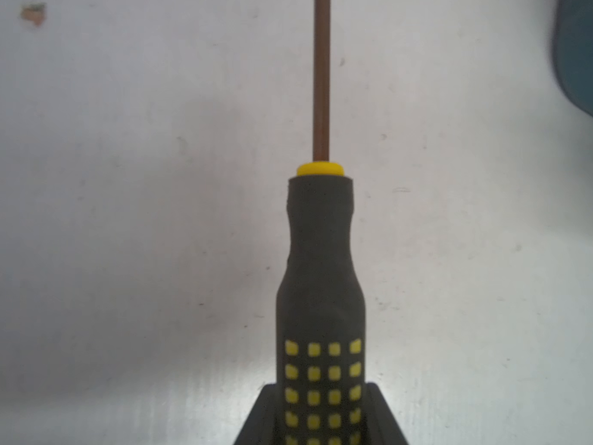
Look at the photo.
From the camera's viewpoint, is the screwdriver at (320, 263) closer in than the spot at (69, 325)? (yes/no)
yes

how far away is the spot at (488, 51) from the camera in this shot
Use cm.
20.4 centimetres

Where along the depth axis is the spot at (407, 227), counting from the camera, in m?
0.175 metres

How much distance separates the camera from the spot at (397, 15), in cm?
18.6 centimetres

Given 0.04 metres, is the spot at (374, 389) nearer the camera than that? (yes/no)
no

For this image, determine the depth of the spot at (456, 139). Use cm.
19.1 centimetres

